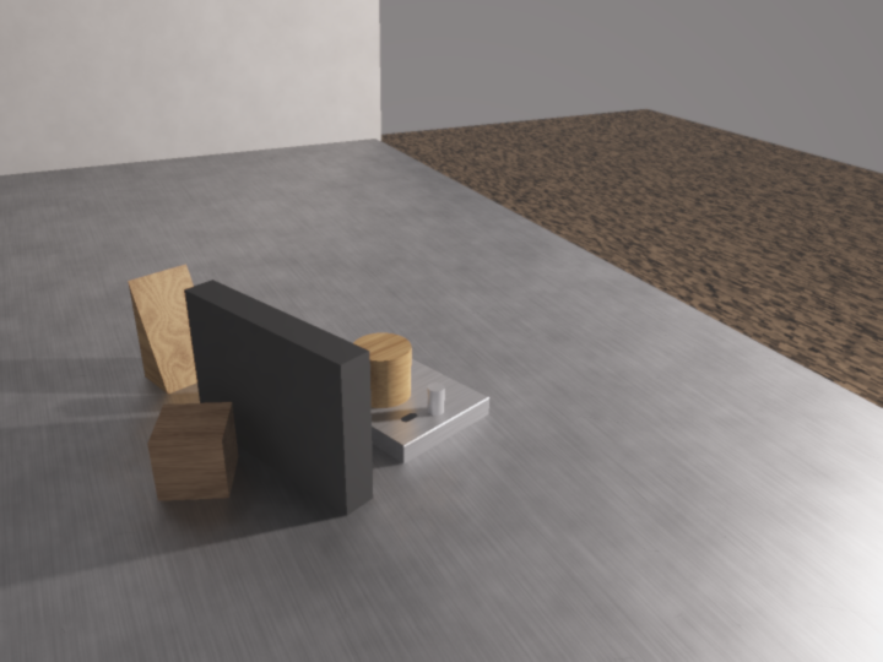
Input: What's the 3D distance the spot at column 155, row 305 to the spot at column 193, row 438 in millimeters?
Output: 189 millimetres
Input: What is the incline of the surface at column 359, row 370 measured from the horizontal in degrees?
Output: 90°
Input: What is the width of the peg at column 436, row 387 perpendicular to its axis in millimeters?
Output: 14 millimetres
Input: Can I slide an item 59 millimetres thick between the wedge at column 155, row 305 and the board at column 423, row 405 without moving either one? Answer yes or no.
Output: yes
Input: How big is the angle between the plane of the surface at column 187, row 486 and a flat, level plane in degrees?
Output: 90°
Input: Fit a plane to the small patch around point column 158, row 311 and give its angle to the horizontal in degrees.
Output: 66°
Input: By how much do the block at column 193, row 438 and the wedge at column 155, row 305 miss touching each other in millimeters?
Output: 100 millimetres
